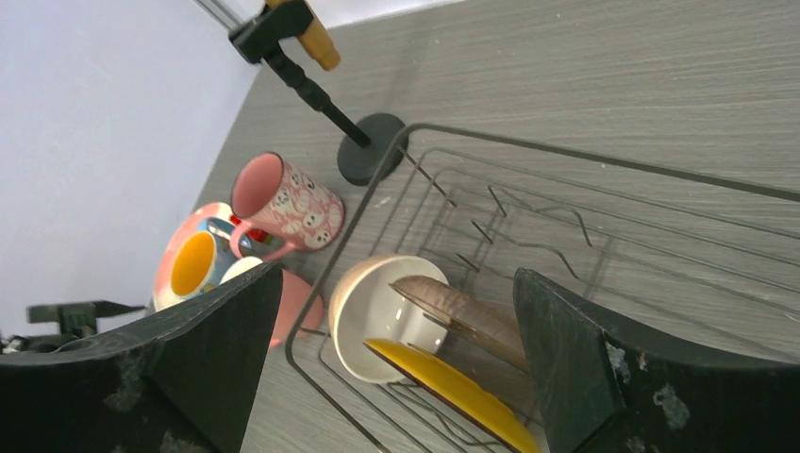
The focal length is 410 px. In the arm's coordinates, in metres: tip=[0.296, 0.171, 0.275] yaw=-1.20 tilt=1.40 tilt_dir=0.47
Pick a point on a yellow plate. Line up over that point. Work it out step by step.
Yellow plate: pixel (415, 362)
Going straight down, the gripper lands at: (494, 337)
Offset right in the image ≈ -0.050 m
Offset up in the image ≈ -0.012 m
Image right, in the arm's axes = (cos(yaw), sin(yaw)) = (cos(-1.20), sin(-1.20)) = (0.362, -0.932)
Image up, in the arm's axes = (-sin(yaw), cos(yaw)) = (0.932, 0.362)
Move = offset right × image right + offset up × image up = -0.050 × (0.362, -0.932) + (-0.012) × (0.932, 0.362) = (-0.029, 0.042) m
New position = tip + move = (0.296, 0.171) + (-0.029, 0.042) = (0.267, 0.213) m
Length of the move = √((-0.029)² + 0.042²) = 0.051 m
Lined up before the move (within 0.02 m)? 0.051 ≥ 0.02, so no
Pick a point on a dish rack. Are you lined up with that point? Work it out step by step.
Dish rack: pixel (645, 233)
Going straight down, the gripper lands at: (494, 337)
Offset right in the image ≈ 0.100 m
Offset up in the image ≈ 0.107 m
Image right, in the arm's axes = (cos(yaw), sin(yaw)) = (cos(-1.20), sin(-1.20)) = (0.362, -0.932)
Image up, in the arm's axes = (-sin(yaw), cos(yaw)) = (0.932, 0.362)
Move = offset right × image right + offset up × image up = 0.100 × (0.362, -0.932) + 0.107 × (0.932, 0.362) = (0.136, -0.054) m
New position = tip + move = (0.296, 0.171) + (0.136, -0.054) = (0.432, 0.117) m
Length of the move = √(0.136² + (-0.054)²) = 0.146 m
Lined up (within 0.02 m)? 0.146 ≥ 0.02, so no
